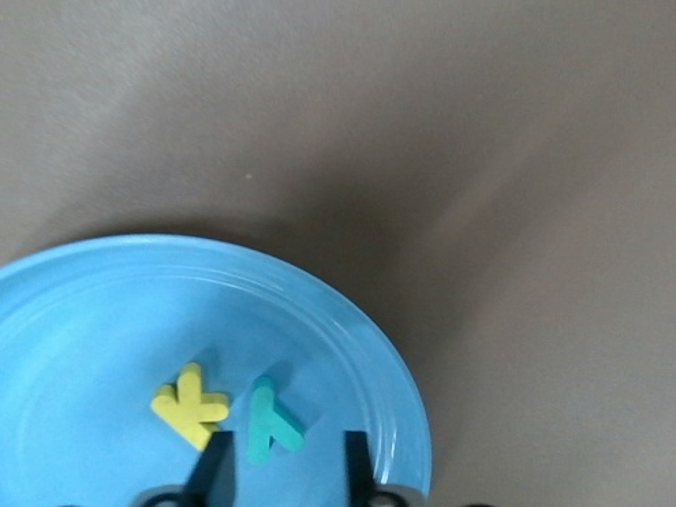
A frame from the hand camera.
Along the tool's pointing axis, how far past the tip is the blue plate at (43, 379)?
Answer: 2.9 centimeters
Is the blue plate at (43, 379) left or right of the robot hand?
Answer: left
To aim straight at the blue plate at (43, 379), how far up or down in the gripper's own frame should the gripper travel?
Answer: 1.7 centimeters up
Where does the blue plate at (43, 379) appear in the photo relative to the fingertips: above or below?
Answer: above
